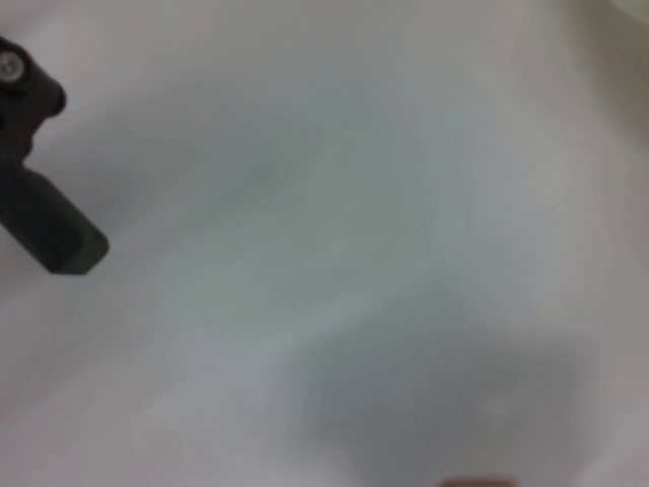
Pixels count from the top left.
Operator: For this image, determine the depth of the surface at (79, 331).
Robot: Maybe 0.206 m.
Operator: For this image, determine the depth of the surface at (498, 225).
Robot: Maybe 0.201 m.
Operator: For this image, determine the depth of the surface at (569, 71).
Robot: Maybe 0.208 m.
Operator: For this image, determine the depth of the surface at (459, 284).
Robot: Maybe 0.199 m.
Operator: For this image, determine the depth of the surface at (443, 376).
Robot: Maybe 0.194 m.
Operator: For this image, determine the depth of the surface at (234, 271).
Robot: Maybe 0.205 m.
